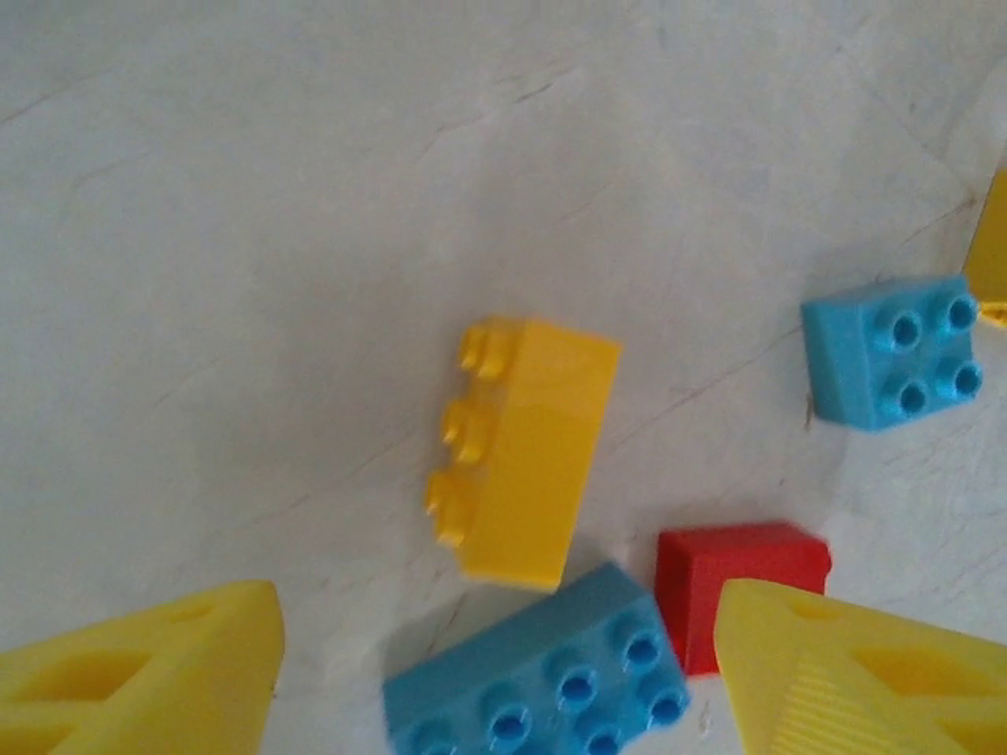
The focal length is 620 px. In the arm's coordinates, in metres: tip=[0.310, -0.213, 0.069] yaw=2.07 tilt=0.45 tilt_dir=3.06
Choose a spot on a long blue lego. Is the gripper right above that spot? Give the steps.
Long blue lego: pixel (543, 669)
Spot straight below the gripper: (470, 564)
Gap right in the image ~ 0.019 m
Gap up in the image ~ -0.028 m
Image right, in the arm's axes = (cos(yaw), sin(yaw)) = (cos(2.07), sin(2.07)) = (-0.479, 0.878)
Image up, in the arm's axes = (-sin(yaw), cos(yaw)) = (-0.878, -0.479)
Move = gap right * image right + gap up * image up = 0.019 * (-0.479, 0.878) + (-0.028) * (-0.878, -0.479) = (0.015, 0.030) m
Target = tip + move = (0.310, -0.213) + (0.015, 0.030) = (0.325, -0.183) m
Length of the move = sqrt(0.015**2 + 0.030**2) = 0.034 m
Lined up (within 0.02 m)? 0.034 >= 0.02, so no
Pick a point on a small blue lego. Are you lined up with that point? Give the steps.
Small blue lego: pixel (889, 349)
Spot straight below the gripper: (470, 564)
Gap right in the image ~ 0.099 m
Gap up in the image ~ 0.038 m
Image right, in the arm's axes = (cos(yaw), sin(yaw)) = (cos(2.07), sin(2.07)) = (-0.479, 0.878)
Image up, in the arm's axes = (-sin(yaw), cos(yaw)) = (-0.878, -0.479)
Move = gap right * image right + gap up * image up = 0.099 * (-0.479, 0.878) + 0.038 * (-0.878, -0.479) = (-0.081, 0.069) m
Target = tip + move = (0.310, -0.213) + (-0.081, 0.069) = (0.229, -0.144) m
Length of the move = sqrt((-0.081)**2 + 0.069**2) = 0.106 m
Lined up (within 0.02 m)? 0.106 >= 0.02, so no
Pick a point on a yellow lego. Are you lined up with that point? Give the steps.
Yellow lego: pixel (523, 452)
Spot straight below the gripper: (470, 564)
Gap right in the image ~ 0.010 m
Gap up in the image ~ 0.021 m
Image right, in the arm's axes = (cos(yaw), sin(yaw)) = (cos(2.07), sin(2.07)) = (-0.479, 0.878)
Image up, in the arm's axes = (-sin(yaw), cos(yaw)) = (-0.878, -0.479)
Move = gap right * image right + gap up * image up = 0.010 * (-0.479, 0.878) + 0.021 * (-0.878, -0.479) = (-0.023, -0.001) m
Target = tip + move = (0.310, -0.213) + (-0.023, -0.001) = (0.287, -0.214) m
Length of the move = sqrt((-0.023)**2 + (-0.001)**2) = 0.023 m
Lined up (within 0.02 m)? 0.023 >= 0.02, so no
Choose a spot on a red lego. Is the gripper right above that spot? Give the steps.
Red lego: pixel (727, 554)
Spot straight below the gripper: (470, 564)
Gap right in the image ~ 0.065 m
Gap up in the image ~ -0.009 m
Image right, in the arm's axes = (cos(yaw), sin(yaw)) = (cos(2.07), sin(2.07)) = (-0.479, 0.878)
Image up, in the arm's axes = (-sin(yaw), cos(yaw)) = (-0.878, -0.479)
Move = gap right * image right + gap up * image up = 0.065 * (-0.479, 0.878) + (-0.009) * (-0.878, -0.479) = (-0.023, 0.061) m
Target = tip + move = (0.310, -0.213) + (-0.023, 0.061) = (0.287, -0.152) m
Length of the move = sqrt((-0.023)**2 + 0.061**2) = 0.065 m
Lined up (within 0.02 m)? 0.065 >= 0.02, so no
